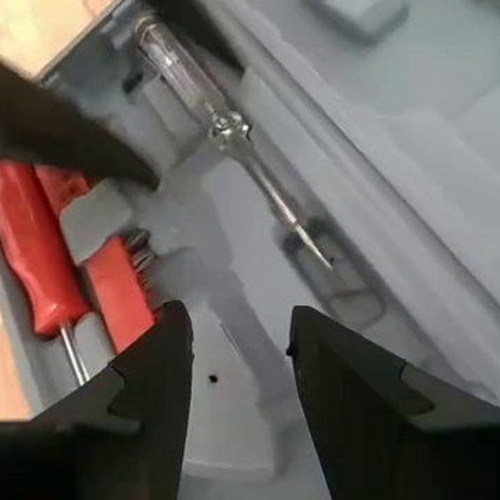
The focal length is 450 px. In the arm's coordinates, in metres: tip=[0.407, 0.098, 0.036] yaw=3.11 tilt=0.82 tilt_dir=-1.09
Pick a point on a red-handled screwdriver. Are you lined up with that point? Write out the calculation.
Red-handled screwdriver: at (32, 238)
Where the gripper would land, going straight down: (282, 341)
Gap right in the picture ≈ -0.088 m
Gap up in the picture ≈ 0.041 m
Picture right, in the arm's axes = (cos(yaw), sin(yaw)) = (cos(3.11), sin(3.11)) = (-1.000, 0.032)
Picture up, in the arm's axes = (-sin(yaw), cos(yaw)) = (-0.032, -1.000)
Move = gap right × picture right + gap up × picture up = -0.088 × (-1.000, 0.032) + 0.041 × (-0.032, -1.000) = (0.087, -0.044) m
Target = tip + move = (0.407, 0.098) + (0.087, -0.044) = (0.494, 0.054) m
Distance to move = √(0.087² + (-0.044)²) = 0.097 m
Lined up (within 0.02 m)? 0.097 ≥ 0.02, so no
